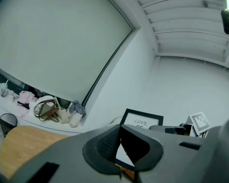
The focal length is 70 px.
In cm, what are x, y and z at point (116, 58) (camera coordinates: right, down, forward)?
(2.8, -54.7, 102.2)

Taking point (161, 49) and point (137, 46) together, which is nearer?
point (137, 46)

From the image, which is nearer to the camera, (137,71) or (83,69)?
(83,69)

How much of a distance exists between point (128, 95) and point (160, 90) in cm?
76.0

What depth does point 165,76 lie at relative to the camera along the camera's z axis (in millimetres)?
1329

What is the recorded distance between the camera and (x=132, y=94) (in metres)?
1.395

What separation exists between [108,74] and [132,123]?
0.833m

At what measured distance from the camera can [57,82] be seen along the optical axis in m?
0.750

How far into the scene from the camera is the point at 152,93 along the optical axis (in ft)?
4.526

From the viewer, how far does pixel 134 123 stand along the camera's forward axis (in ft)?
0.752

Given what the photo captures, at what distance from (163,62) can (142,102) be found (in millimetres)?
1261

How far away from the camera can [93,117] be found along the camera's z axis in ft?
3.084

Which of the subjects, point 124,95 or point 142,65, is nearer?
point 124,95

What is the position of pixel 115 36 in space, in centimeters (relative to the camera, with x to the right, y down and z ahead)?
(0.7, -100.2, 102.5)

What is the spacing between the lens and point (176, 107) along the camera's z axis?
37.55 inches

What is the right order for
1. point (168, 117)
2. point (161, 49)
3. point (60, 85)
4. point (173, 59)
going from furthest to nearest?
point (161, 49) → point (173, 59) → point (168, 117) → point (60, 85)

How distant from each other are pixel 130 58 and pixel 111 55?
34.1cm

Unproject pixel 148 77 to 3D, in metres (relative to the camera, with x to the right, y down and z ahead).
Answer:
(0.904, -0.364, 1.601)

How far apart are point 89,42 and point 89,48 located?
0.290 ft

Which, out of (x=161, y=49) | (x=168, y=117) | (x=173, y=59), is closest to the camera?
(x=168, y=117)

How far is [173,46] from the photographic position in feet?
3.890

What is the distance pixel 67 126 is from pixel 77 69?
0.804 meters

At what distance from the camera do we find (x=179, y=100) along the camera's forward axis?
3.157 ft
